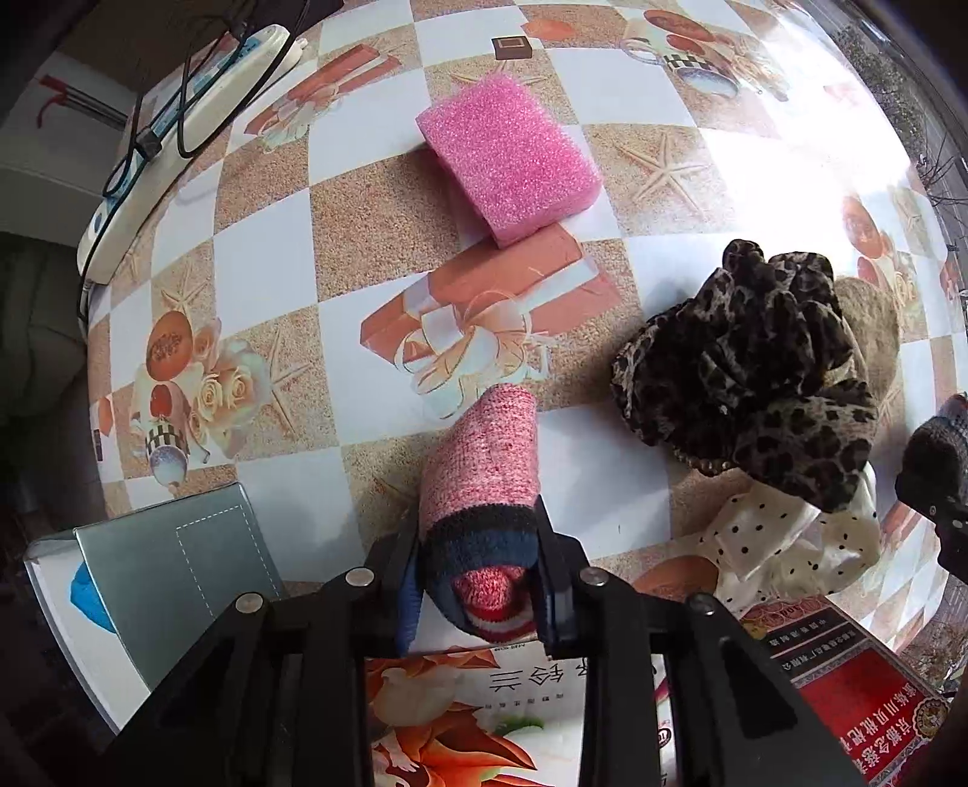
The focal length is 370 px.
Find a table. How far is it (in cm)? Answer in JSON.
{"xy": [291, 255], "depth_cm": 14.8}
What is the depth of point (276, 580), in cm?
15.6
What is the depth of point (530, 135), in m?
0.11
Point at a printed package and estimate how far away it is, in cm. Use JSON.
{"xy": [472, 721], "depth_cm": 9.8}
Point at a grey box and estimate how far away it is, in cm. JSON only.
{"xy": [182, 563], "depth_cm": 10.4}
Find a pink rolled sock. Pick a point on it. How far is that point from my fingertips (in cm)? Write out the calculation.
Where the fingertips would meet: pixel (473, 509), depth ≈ 13.1 cm
Pink rolled sock: pixel (484, 485), depth ≈ 8.7 cm
Ahead = object depth - fingertip depth = 8.7 - 13.1 = -4.4 cm
Right of the fingertips ≈ 0.3 cm
Down from the fingertips ≈ -1.8 cm
Total distance = sqrt(ahead^2 + right^2 + down^2) = sqrt((-4.4)^2 + 0.3^2 + (-1.8)^2) = 4.8 cm
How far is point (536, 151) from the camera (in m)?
0.11
